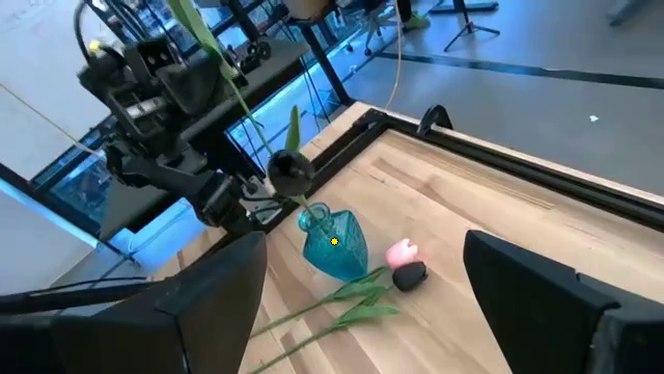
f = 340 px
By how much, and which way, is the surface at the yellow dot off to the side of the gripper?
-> left 1.6 cm
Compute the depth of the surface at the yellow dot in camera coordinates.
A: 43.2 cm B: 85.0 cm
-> A
